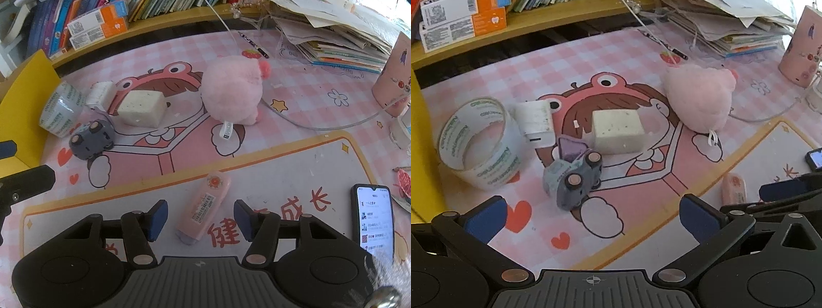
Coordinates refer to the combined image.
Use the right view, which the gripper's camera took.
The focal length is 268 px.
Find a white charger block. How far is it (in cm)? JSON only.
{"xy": [535, 122], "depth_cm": 28.3}
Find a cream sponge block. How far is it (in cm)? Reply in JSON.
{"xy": [617, 130], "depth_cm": 27.7}
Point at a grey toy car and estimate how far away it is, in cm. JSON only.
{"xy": [575, 183], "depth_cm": 21.5}
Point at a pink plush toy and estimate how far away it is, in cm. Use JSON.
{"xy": [699, 96], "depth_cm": 28.2}
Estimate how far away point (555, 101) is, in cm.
34.8
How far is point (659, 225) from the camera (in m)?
0.238
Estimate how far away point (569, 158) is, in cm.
24.5
